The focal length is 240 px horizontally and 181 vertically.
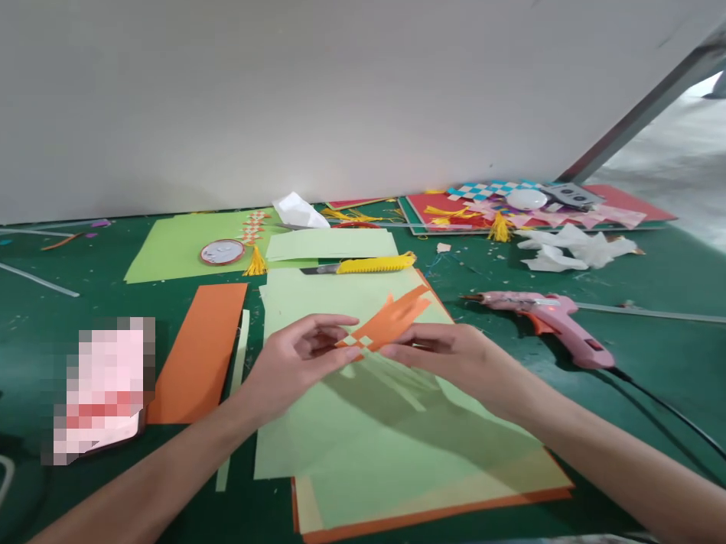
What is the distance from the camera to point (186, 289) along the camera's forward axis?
0.300m

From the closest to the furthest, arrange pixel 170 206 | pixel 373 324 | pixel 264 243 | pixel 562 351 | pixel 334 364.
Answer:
1. pixel 334 364
2. pixel 373 324
3. pixel 562 351
4. pixel 264 243
5. pixel 170 206

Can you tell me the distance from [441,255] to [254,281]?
0.298 metres

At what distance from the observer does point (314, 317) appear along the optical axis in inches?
8.48

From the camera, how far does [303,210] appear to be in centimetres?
40.5

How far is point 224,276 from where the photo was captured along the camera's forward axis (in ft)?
1.076

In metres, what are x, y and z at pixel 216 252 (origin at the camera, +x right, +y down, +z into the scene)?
(-0.245, -0.044, 0.355)

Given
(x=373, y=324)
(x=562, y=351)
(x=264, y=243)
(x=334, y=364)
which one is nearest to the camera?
(x=334, y=364)

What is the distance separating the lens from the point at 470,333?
0.211 metres

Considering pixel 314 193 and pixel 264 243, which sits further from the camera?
pixel 314 193

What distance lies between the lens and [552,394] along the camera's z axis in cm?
18.5

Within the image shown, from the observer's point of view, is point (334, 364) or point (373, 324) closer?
point (334, 364)

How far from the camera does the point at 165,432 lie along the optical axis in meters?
0.185

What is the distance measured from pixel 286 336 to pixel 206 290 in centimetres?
19.4

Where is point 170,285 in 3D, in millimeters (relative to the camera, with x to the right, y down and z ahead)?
(-287, 28, 302)

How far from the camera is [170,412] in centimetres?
19.6

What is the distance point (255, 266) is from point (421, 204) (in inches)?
13.98

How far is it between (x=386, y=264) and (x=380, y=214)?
18.4 cm

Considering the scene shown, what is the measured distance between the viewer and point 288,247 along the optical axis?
38.3 cm

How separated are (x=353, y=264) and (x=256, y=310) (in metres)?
0.167

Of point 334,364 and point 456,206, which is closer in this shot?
point 334,364

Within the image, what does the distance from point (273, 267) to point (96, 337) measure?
26.1 cm

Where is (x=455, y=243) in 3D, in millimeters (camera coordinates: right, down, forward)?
(147, -62, 437)
